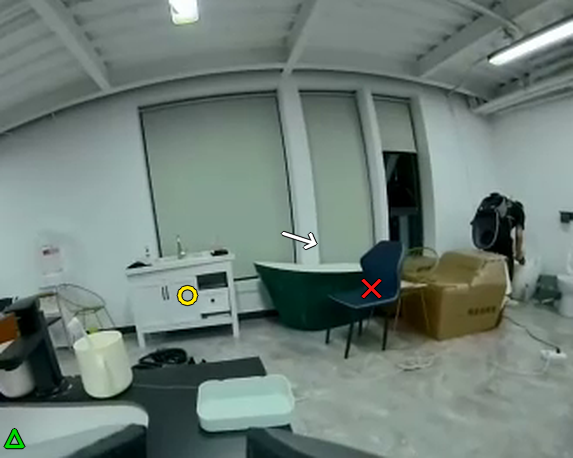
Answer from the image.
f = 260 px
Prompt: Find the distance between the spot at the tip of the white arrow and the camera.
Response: 3.11 meters or so.

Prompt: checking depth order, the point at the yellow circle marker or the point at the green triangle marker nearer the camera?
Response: The point at the green triangle marker is closer.

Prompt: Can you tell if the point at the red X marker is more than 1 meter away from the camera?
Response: yep

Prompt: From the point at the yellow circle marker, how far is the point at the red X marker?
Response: The distance is about 1.59 meters.

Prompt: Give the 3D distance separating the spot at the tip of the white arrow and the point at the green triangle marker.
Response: Around 3.03 meters.

